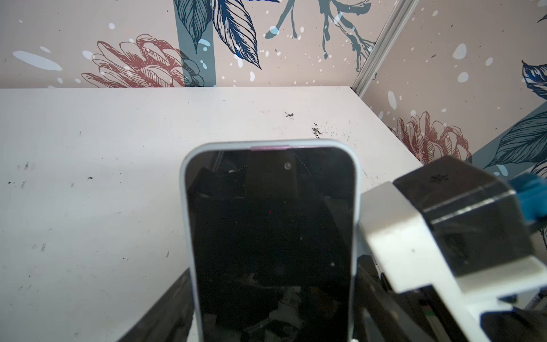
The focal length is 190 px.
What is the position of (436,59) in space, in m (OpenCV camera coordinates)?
(0.466, -0.283, 0.546)

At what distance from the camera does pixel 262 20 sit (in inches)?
20.13

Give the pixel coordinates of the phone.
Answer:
[269, 225]

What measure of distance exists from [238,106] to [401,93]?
0.55 m

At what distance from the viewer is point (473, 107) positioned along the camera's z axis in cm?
48.8

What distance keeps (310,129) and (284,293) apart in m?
0.50

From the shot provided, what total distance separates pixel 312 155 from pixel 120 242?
0.34 m

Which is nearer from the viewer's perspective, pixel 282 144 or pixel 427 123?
pixel 282 144

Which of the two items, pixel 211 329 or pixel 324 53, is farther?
pixel 324 53

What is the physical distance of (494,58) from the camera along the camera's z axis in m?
0.44

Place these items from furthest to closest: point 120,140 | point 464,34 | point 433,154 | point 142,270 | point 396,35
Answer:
point 396,35 > point 433,154 > point 464,34 > point 120,140 > point 142,270

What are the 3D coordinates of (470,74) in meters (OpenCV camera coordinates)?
(0.499, -0.217, 0.484)

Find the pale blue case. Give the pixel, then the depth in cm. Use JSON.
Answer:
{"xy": [356, 190], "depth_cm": 7.6}

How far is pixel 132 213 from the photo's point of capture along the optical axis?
311 millimetres

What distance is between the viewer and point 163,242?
0.969 feet

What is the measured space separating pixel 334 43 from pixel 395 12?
20.4cm

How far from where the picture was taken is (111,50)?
43.7 centimetres

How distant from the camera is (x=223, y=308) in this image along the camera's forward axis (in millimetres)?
82

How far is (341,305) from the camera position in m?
0.08
